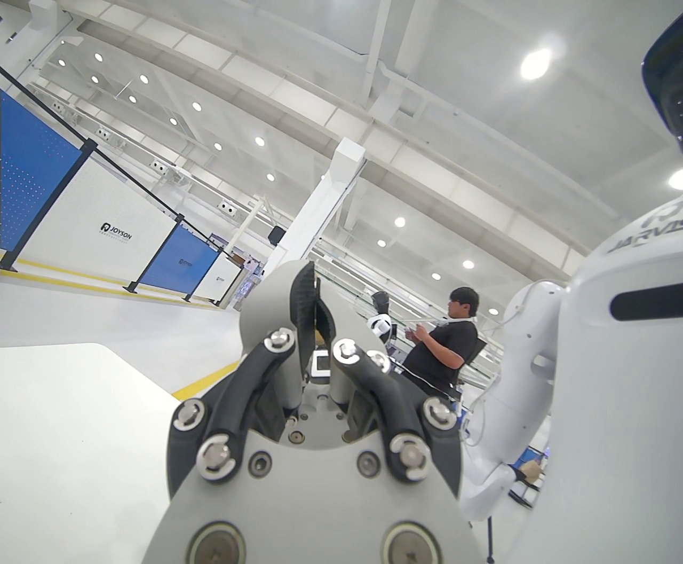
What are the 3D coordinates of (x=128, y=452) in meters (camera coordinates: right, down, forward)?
(-0.308, 0.264, 0.379)

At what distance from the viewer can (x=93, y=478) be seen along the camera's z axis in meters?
0.304

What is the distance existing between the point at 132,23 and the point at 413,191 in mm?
5720

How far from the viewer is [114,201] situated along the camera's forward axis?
231.0cm

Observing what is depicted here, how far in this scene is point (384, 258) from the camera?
612.1 centimetres

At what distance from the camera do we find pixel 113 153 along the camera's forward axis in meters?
5.546

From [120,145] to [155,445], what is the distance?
298.20 inches

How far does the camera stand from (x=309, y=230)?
371.0 cm

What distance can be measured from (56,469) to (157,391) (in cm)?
28.7

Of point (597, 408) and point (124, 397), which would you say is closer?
point (597, 408)

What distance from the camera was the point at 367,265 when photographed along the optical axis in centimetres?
606.0

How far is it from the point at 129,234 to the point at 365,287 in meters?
4.612

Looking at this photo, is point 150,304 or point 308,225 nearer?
point 150,304

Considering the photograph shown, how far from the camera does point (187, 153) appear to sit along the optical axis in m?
6.071

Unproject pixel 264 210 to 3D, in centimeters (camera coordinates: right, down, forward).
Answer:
(-141.9, -182.1, 619.6)

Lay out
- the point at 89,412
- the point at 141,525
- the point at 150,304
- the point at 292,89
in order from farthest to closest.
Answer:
the point at 292,89 → the point at 150,304 → the point at 89,412 → the point at 141,525

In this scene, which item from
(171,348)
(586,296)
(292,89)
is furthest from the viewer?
(292,89)

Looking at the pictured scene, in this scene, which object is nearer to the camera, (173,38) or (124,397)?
(124,397)

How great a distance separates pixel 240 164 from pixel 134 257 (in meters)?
3.971

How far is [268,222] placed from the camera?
622.1 cm

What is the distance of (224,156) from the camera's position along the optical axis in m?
5.970

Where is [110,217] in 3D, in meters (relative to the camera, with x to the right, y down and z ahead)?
(-2.055, -0.650, 2.363)

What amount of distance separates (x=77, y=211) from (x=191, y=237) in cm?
157.1
